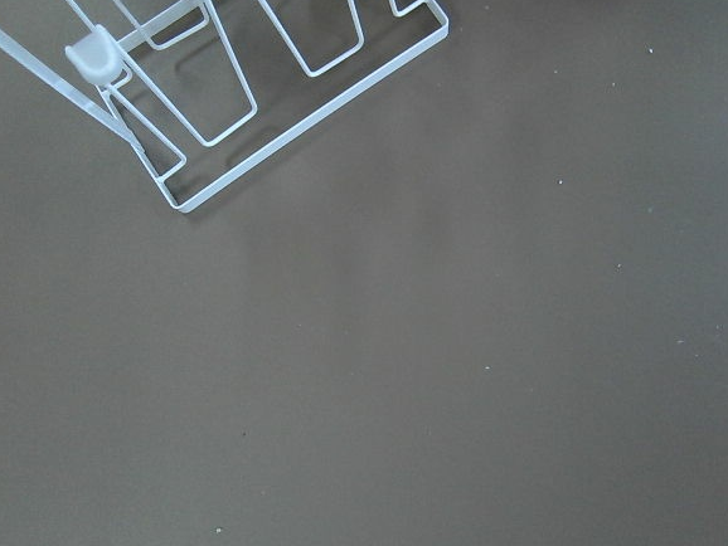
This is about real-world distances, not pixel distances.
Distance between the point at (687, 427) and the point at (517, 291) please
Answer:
About 0.133 metres.
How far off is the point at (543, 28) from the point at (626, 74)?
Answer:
About 0.065 metres.
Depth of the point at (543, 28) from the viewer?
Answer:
About 0.405 metres.
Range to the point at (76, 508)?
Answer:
About 0.397 metres.
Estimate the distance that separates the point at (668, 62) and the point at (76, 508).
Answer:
About 0.501 metres.
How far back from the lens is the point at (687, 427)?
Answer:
About 0.363 metres.
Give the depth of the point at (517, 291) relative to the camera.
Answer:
About 0.384 metres.
